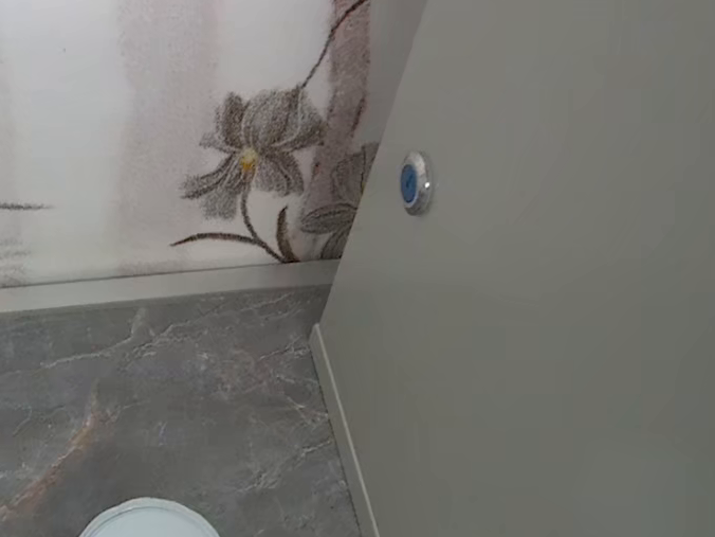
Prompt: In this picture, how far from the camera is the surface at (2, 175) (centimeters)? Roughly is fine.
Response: 40cm

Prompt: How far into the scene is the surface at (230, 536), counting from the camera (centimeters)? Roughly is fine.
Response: 38cm

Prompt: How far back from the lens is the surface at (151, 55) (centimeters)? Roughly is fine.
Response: 39cm

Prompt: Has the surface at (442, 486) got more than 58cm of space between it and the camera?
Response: No

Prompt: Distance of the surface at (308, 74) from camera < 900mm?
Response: Yes

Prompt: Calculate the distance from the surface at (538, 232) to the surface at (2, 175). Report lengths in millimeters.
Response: 316mm

